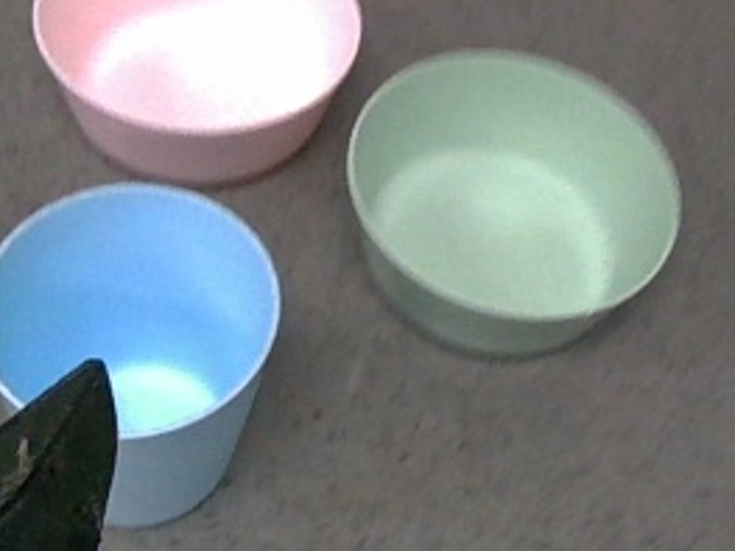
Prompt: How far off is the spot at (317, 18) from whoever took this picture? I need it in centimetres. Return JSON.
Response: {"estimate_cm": 44.6}

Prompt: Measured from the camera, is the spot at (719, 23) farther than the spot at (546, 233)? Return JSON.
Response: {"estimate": true}

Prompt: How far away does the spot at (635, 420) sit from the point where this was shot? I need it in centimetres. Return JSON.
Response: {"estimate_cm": 38.6}

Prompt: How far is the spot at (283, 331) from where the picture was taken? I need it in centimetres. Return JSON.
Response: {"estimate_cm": 39.0}

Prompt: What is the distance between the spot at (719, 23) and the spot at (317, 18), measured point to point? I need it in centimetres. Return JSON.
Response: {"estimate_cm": 21.0}

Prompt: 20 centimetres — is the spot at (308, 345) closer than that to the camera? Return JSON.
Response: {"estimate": false}

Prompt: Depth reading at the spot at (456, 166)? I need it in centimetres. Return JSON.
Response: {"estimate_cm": 43.5}

